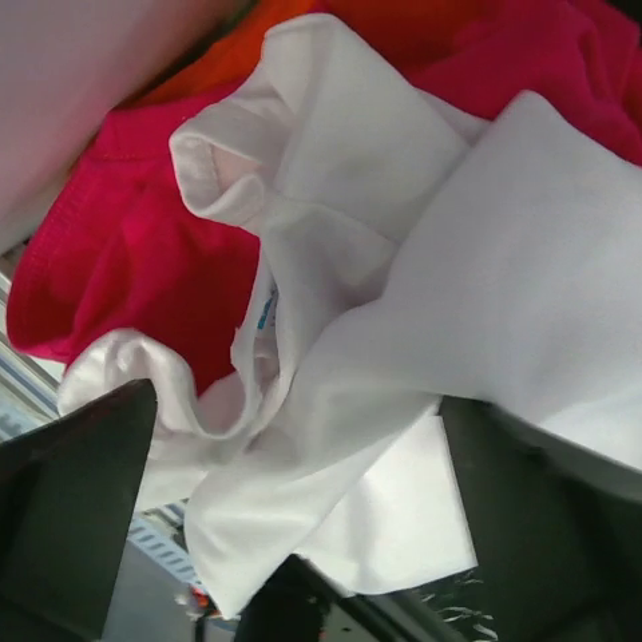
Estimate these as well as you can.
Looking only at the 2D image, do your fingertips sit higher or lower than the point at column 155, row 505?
higher
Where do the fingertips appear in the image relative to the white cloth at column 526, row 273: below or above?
below
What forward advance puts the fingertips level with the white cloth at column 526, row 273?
approx. 1.0 centimeters
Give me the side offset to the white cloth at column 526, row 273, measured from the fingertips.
5.5 centimeters right
